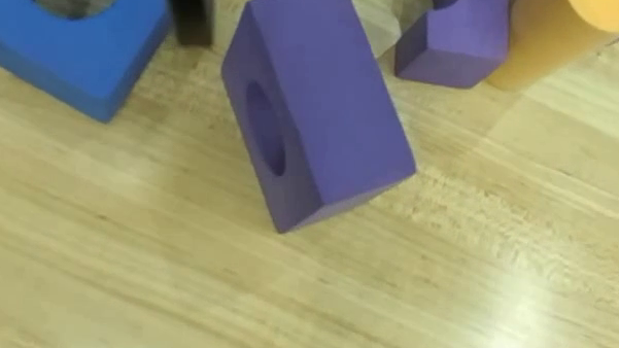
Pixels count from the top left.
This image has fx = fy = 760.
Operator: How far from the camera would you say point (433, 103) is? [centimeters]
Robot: Close to 26.2 centimeters.
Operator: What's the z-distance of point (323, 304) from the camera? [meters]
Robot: Roughly 0.235 meters.
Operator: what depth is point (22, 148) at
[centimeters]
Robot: Depth: 21.9 centimeters.
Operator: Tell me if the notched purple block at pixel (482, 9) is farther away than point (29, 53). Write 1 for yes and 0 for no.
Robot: 1
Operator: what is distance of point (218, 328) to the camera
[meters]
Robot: Approximately 0.224 meters.
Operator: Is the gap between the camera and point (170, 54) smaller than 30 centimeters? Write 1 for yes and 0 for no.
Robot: 1
